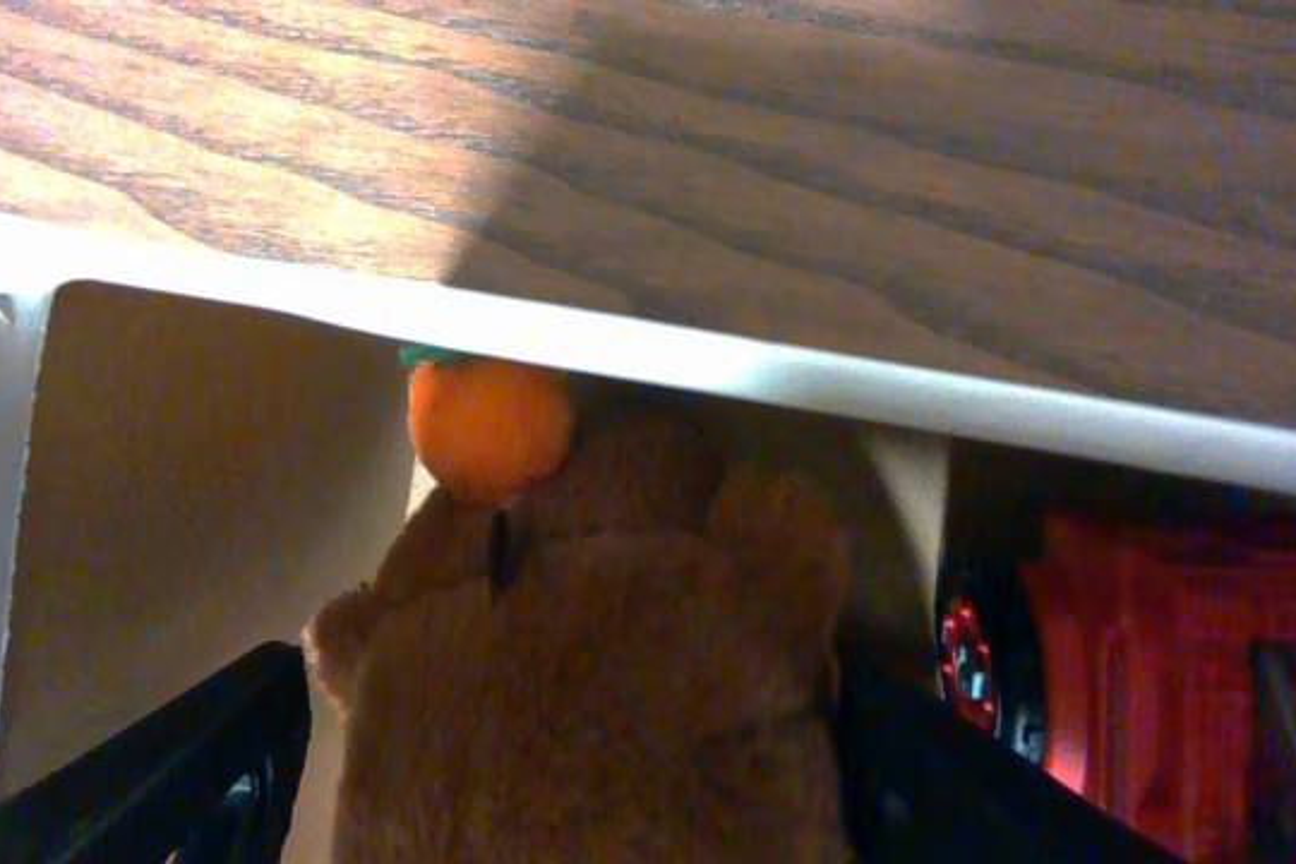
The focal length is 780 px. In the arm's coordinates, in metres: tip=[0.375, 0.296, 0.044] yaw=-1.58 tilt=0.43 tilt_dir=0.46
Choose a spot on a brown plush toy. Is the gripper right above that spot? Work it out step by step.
Brown plush toy: at (594, 649)
Going straight down, the gripper lands at: (560, 714)
Error right in the picture ≈ 0.006 m
Error up in the picture ≈ 0.013 m
Picture right, in the arm's axes = (cos(yaw), sin(yaw)) = (cos(-1.58), sin(-1.58)) = (-0.009, -1.000)
Picture up, in the arm's axes = (-sin(yaw), cos(yaw)) = (1.000, -0.009)
Move = error right · picture right + error up · picture up = 0.006 · (-0.009, -1.000) + 0.013 · (1.000, -0.009) = (0.013, -0.006) m
Target = tip + move = (0.375, 0.296) + (0.013, -0.006) = (0.388, 0.290) m
Distance to move = √(0.013² + (-0.006)²) = 0.014 m
Lined up (within 0.02 m)? 0.014 < 0.02, so yes
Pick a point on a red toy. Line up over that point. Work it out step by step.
Red toy: at (1146, 673)
Going straight down, the gripper lands at: (560, 714)
Error right in the picture ≈ 0.068 m
Error up in the picture ≈ 0.008 m
Picture right, in the arm's axes = (cos(yaw), sin(yaw)) = (cos(-1.58), sin(-1.58)) = (-0.009, -1.000)
Picture up, in the arm's axes = (-sin(yaw), cos(yaw)) = (1.000, -0.009)
Move = error right · picture right + error up · picture up = 0.068 · (-0.009, -1.000) + 0.008 · (1.000, -0.009) = (0.007, -0.068) m
Target = tip + move = (0.375, 0.296) + (0.007, -0.068) = (0.382, 0.228) m
Distance to move = √(0.007² + (-0.068)²) = 0.068 m
Already lined up (within 0.02 m)? 0.068 ≥ 0.02, so no
